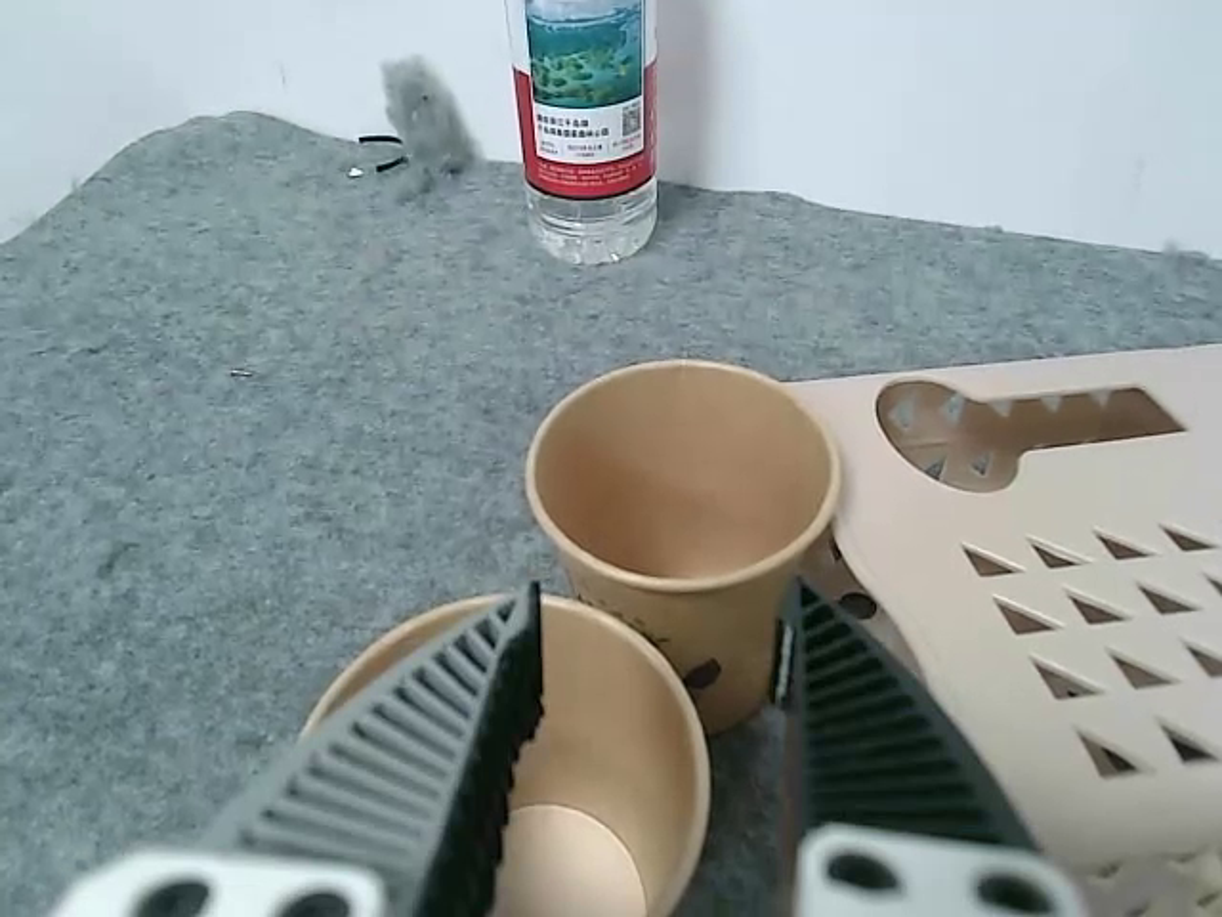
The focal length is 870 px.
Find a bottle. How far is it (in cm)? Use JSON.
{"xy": [589, 134], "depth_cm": 34.5}
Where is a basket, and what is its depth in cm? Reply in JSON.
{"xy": [1070, 633], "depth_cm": 16.0}
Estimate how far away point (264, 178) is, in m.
0.442
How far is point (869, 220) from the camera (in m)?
0.404
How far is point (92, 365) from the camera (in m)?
0.338
